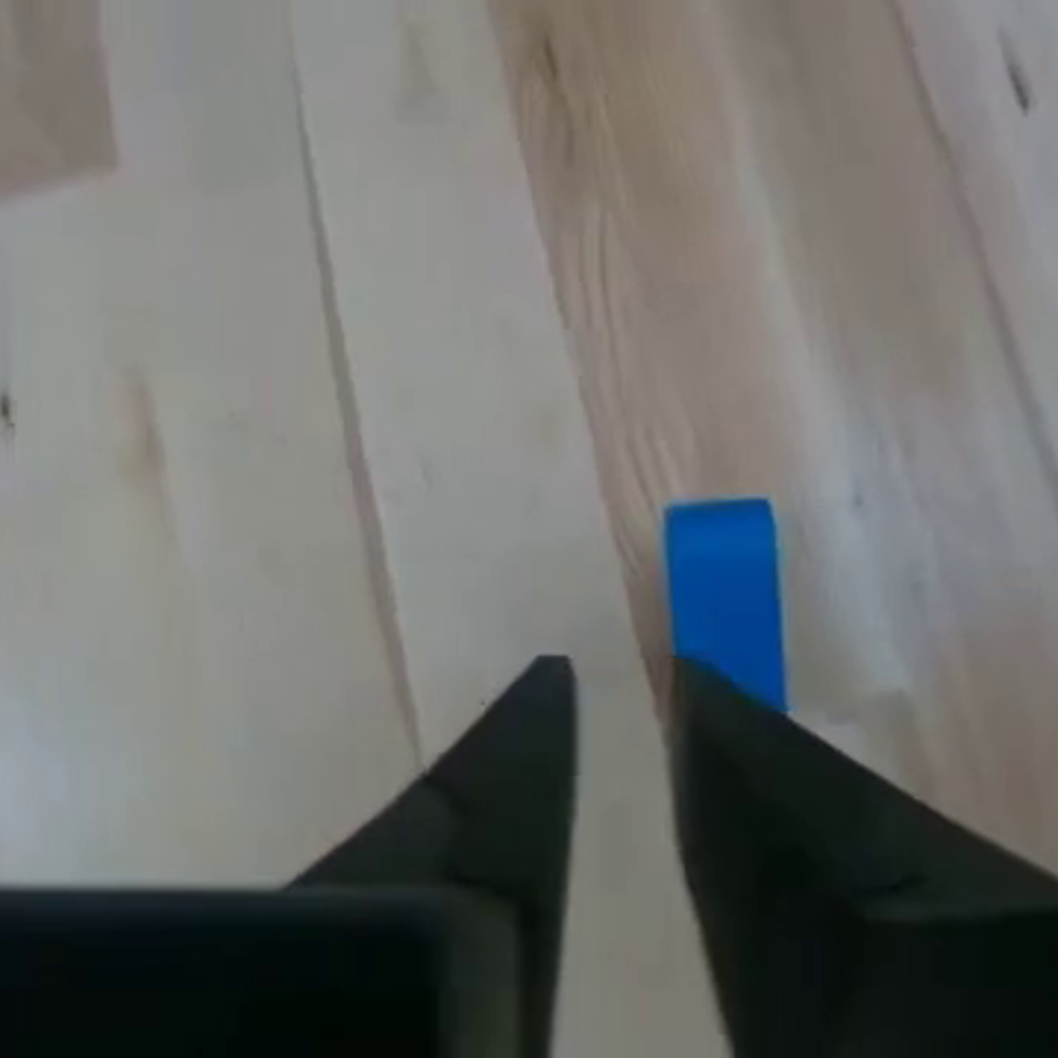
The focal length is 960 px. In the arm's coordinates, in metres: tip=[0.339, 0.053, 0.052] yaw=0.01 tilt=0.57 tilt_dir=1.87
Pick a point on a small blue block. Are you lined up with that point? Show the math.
Small blue block: pixel (727, 598)
Spot straight below the gripper: (659, 699)
Error right in the image ~ 0.012 m
Error up in the image ~ 0.016 m
Image right, in the arm's axes = (cos(yaw), sin(yaw)) = (cos(0.01), sin(0.01)) = (1.000, 0.010)
Image up, in the arm's axes = (-sin(yaw), cos(yaw)) = (-0.010, 1.000)
Move = error right * image right + error up * image up = 0.012 * (1.000, 0.010) + 0.016 * (-0.010, 1.000) = (0.012, 0.016) m
Goal = tip + move = (0.339, 0.053) + (0.012, 0.016) = (0.351, 0.069) m
Distance to move = sqrt(0.012**2 + 0.016**2) = 0.02000 m
Lined up (within 0.02 m)? 0.02000 >= 0.02, so no
